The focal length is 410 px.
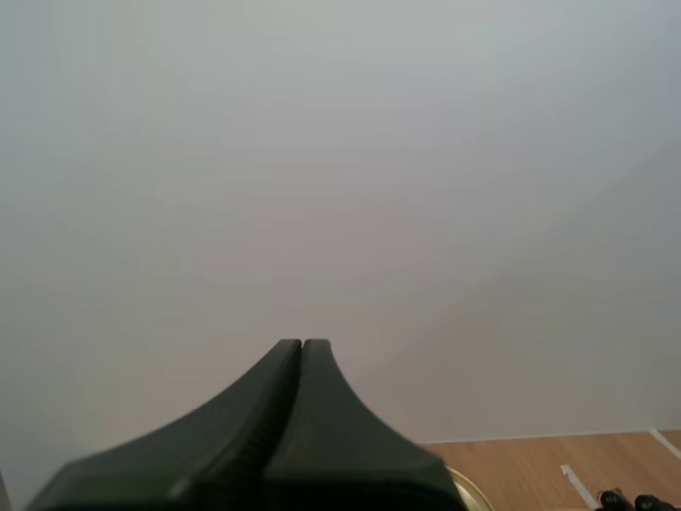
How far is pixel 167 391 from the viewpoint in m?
0.57

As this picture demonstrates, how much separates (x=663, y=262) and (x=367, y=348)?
413mm

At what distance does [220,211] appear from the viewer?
1.667 ft

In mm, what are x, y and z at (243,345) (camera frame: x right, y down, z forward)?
(-141, 125, 556)

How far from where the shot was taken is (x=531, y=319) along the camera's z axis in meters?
0.56

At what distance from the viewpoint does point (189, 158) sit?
1.607ft

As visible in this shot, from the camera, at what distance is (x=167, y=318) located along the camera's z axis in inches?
21.41

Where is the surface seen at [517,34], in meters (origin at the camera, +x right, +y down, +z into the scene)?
(0.196, -0.252, 0.473)

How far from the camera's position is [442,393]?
0.58 meters

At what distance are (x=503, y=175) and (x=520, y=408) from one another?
13.24 inches

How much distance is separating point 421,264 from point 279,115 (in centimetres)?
25.4

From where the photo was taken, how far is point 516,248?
1.753ft

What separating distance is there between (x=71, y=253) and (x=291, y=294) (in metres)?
0.28

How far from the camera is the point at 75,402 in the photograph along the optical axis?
56.6 cm

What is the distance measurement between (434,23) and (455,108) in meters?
0.10

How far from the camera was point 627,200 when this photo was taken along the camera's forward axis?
52.4 cm

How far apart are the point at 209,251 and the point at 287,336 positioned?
0.15 metres

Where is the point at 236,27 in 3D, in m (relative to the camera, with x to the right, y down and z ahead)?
(-0.124, -0.252, 0.457)
